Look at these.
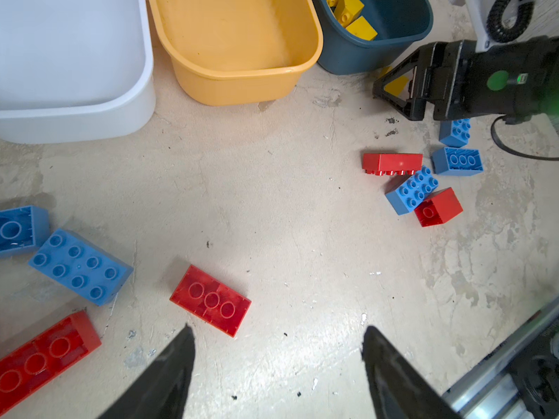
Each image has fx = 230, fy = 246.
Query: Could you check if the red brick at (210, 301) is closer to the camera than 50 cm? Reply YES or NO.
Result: YES
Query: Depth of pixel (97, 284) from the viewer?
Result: 19.3 cm
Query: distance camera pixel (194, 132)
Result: 25.6 cm
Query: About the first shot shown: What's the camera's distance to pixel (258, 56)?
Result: 29.1 cm
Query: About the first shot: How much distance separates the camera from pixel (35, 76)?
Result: 22.4 cm
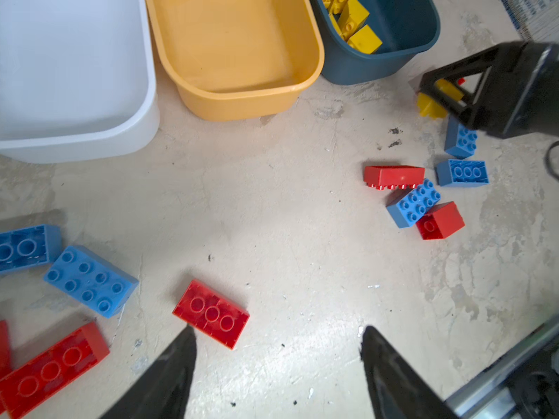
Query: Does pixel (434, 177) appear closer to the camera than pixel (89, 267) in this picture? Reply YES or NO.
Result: NO
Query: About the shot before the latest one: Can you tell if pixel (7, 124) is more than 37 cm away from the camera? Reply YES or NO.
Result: NO
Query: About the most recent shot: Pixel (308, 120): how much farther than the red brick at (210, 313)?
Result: 7.9 cm
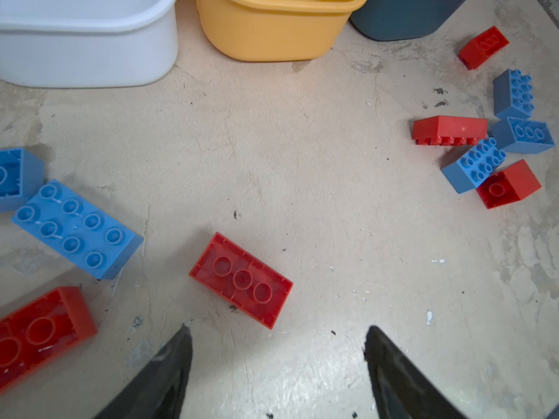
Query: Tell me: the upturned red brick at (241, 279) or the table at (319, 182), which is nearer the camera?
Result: the upturned red brick
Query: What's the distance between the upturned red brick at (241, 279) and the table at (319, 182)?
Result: 10.8 cm
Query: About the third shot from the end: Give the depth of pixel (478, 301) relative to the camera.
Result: 31.1 cm
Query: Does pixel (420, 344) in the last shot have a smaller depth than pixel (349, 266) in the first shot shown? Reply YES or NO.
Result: YES
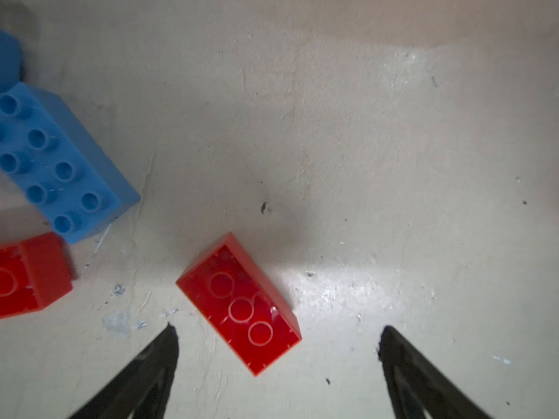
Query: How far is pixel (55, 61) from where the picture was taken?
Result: 11.6 cm
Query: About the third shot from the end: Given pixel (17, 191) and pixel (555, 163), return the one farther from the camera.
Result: pixel (555, 163)
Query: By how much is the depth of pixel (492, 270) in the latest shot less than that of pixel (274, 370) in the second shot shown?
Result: 9.1 cm
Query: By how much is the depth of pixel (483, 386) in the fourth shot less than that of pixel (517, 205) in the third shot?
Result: 10.1 cm
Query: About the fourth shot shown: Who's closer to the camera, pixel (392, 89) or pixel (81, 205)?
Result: pixel (81, 205)
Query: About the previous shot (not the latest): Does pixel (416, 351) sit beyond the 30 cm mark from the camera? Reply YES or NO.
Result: NO
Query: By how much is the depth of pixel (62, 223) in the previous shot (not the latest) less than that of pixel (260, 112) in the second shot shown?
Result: 11.6 cm
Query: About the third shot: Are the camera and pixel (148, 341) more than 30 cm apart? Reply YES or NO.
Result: NO
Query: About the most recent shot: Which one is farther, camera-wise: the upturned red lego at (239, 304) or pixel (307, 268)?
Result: pixel (307, 268)
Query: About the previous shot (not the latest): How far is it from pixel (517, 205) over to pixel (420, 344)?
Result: 20.3 cm
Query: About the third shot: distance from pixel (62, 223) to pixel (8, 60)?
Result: 10.7 cm
